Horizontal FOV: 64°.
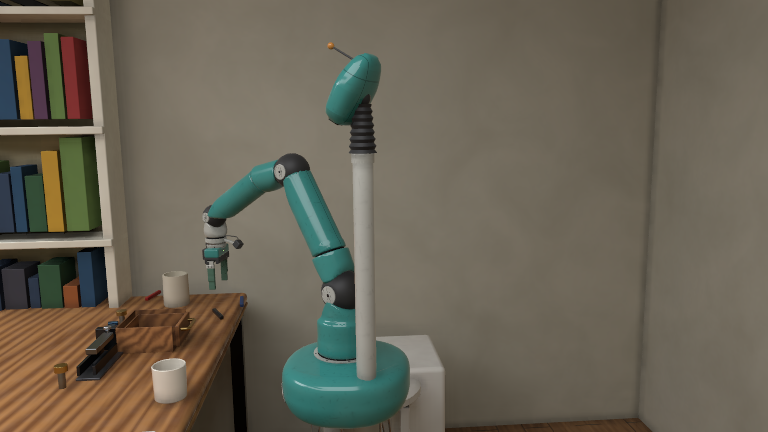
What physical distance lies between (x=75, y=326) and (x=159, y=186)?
2.287 ft

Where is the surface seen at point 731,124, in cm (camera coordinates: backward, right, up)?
(-230.7, 130.6, 34.4)

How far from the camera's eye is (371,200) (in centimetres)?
151.1

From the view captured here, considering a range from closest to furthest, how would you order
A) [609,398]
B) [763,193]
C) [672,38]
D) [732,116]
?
[763,193]
[732,116]
[672,38]
[609,398]

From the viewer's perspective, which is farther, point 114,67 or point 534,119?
point 534,119

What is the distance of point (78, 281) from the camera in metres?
2.586

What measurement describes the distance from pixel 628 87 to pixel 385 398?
6.482 feet

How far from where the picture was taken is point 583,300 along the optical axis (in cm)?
295.7

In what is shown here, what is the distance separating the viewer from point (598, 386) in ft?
9.955

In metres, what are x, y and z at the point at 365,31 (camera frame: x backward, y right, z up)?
(-2.677, -0.081, 0.805)

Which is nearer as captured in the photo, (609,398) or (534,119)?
(534,119)

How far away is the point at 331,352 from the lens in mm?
1686

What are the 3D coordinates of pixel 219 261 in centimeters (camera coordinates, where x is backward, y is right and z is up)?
(-201.6, -54.0, -14.9)

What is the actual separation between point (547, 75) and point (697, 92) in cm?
61.8

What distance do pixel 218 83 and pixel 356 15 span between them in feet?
2.188

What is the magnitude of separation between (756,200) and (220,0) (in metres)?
2.235

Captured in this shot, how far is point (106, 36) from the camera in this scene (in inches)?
97.12

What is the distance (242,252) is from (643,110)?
1.954m

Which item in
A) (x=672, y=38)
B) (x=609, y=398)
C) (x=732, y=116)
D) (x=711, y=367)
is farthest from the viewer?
(x=609, y=398)

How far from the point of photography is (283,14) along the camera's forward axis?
2.637 metres

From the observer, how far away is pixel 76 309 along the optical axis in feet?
8.242

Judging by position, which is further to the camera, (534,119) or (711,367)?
(534,119)

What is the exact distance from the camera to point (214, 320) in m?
2.353
